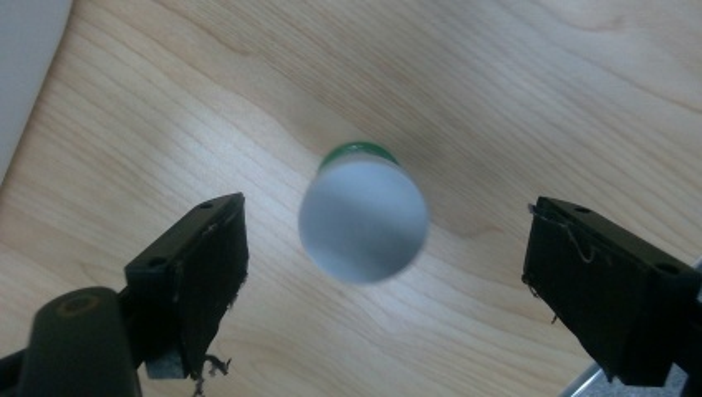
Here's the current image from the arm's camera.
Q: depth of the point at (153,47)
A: 5.7in
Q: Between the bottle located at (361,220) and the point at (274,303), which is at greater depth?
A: the point at (274,303)
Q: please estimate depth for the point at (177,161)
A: 6.3in
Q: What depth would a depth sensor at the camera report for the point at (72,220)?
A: 6.6in
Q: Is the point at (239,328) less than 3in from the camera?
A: no
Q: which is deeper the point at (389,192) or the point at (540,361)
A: the point at (540,361)
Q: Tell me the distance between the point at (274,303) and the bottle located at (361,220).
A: 3.6in
